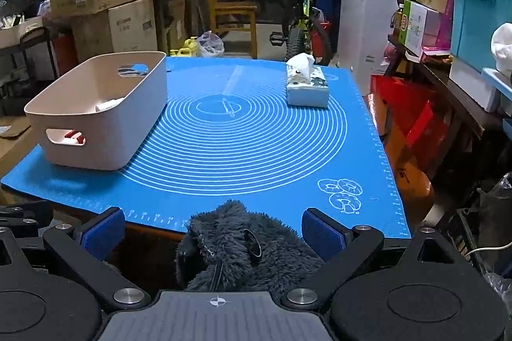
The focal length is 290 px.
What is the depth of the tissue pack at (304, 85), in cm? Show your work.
True span ≈ 9.1 cm
Opposite edges: (286, 85), (328, 87)
Span in the image = √((328 − 286)² + (87 − 85)²) = 42 px
Depth = focal length × true span ÷ span in the image = 290 × 9.1 ÷ 42 = 62.8 cm
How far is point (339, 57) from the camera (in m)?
2.02
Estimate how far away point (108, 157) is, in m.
0.44
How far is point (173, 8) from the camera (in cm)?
176.8
